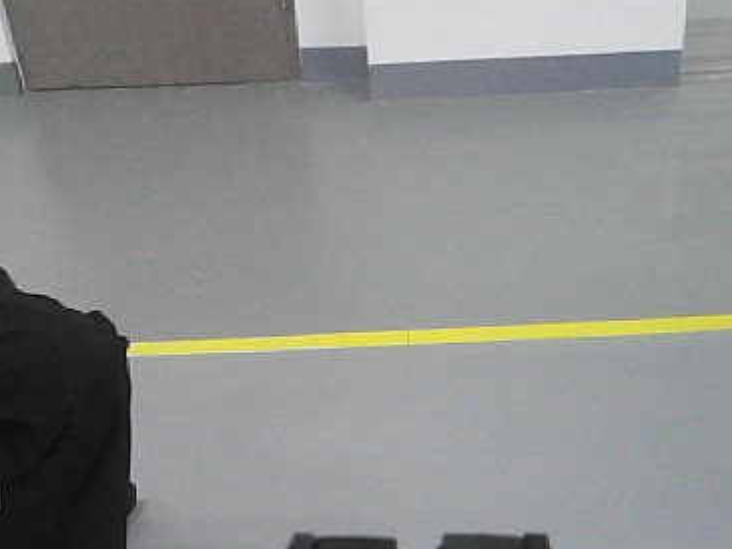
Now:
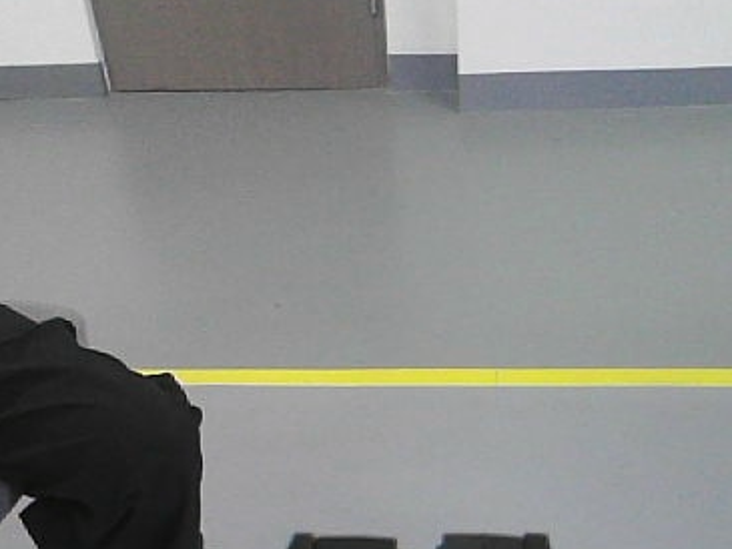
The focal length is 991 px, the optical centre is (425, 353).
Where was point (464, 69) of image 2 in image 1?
[373, 59]
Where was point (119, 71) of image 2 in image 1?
[33, 70]
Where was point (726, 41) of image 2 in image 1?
[618, 28]
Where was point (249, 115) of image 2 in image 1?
[166, 109]
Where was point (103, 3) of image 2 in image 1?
[16, 3]
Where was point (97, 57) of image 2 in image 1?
[11, 57]
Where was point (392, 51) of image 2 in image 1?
[303, 44]
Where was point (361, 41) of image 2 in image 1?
[273, 35]
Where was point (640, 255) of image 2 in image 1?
[541, 225]
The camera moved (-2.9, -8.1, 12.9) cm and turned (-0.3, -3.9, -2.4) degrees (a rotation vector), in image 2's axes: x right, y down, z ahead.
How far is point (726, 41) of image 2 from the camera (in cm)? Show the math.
Match in image 1: (618, 28)
Lens distortion: small
Corrected for the turn = (618, 28) rotated by (0.3, 3.9, 2.4) degrees = (703, 27)
Disparity in x = 703 - 726 = -23 px
Pixels from centre = 703 - 425 = 278 px
Depth = (focal length × move right - pixels from centre × move ahead) / disparity = (991 × (-2.9) - 278 × 12.9) / (-23) = (-2873.9 - 3586.2) / (-23) = -6460.1 / (-23) = 280.9 cm
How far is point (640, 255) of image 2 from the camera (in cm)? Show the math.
Match in image 1: (541, 225)
Lens distortion: small
Corrected for the turn = (541, 225) rotated by (0.3, 3.9, 2.4) degrees = (616, 225)
Disparity in y = 225 - 255 = -30 px
Pixels from centre = 225 - 353 = -128 px
Depth = (focal length × move down - pixels from centre × move ahead) / disparity = (991 × (-8.1) - (-128) × 12.9) / (-30) = (-8027.1 - (-1651.2)) / (-30) = -6375.9 / (-30) = 212.5 cm
